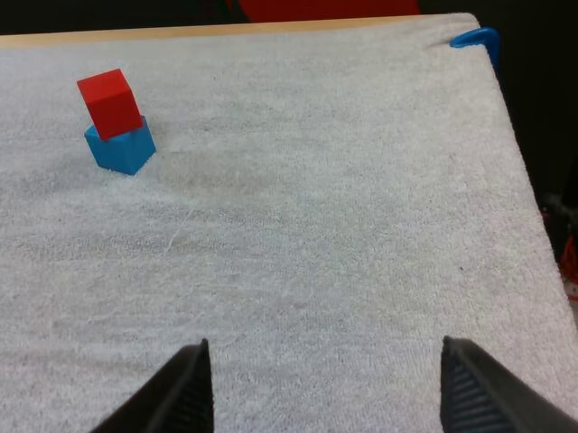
The depth of point (x=43, y=332) is 15.6 inches.
The distance between the lens and point (x=391, y=419) is 13.1 inches.
Point (x=407, y=411) has a depth from the camera of 13.2 inches.
distance from point (x=407, y=295) to point (x=291, y=32) is roughly 16.6 inches
